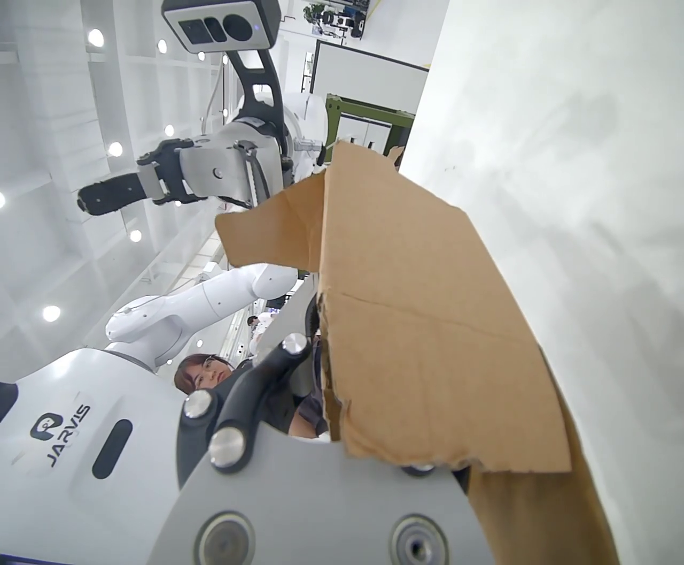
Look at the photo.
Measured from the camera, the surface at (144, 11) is 3856 millimeters away.
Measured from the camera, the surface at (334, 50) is 1326 millimeters away.
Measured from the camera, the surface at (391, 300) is 74 millimeters away.
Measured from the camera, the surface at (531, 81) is 219 millimeters away.
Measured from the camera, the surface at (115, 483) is 277 millimeters away.
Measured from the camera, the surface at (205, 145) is 185 millimeters away.
